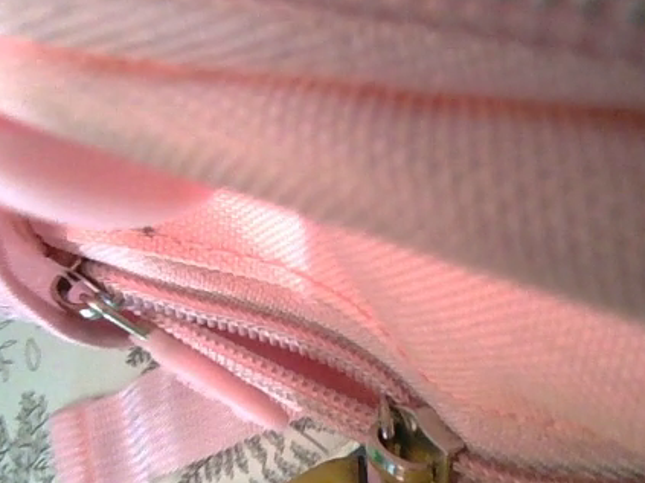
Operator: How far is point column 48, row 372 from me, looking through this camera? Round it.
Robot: 17 centimetres
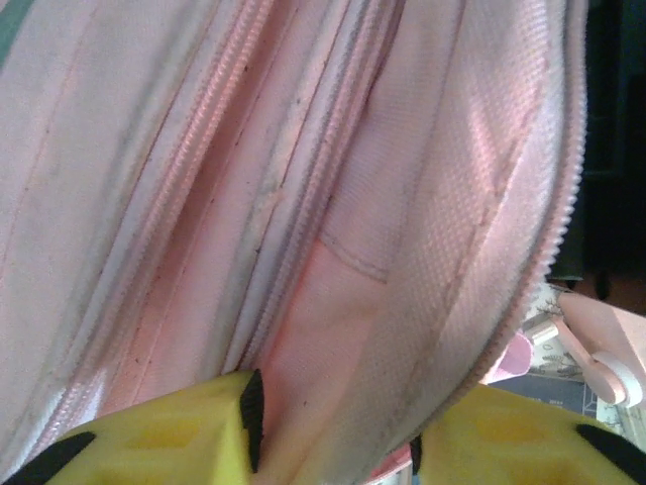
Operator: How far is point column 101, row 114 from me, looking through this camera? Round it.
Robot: 10 centimetres
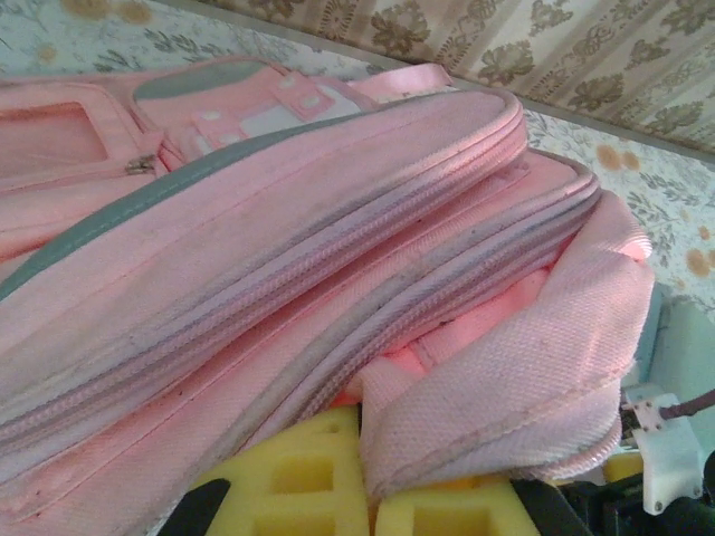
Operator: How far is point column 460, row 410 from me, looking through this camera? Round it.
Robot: 6 centimetres
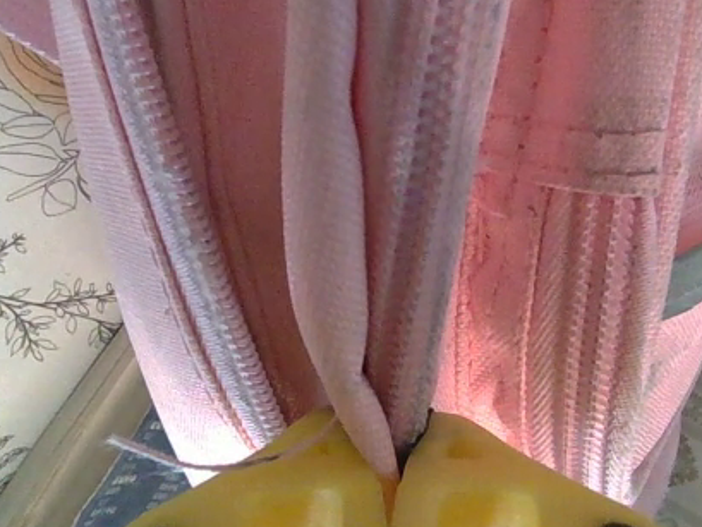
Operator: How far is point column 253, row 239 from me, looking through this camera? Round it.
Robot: 10 centimetres
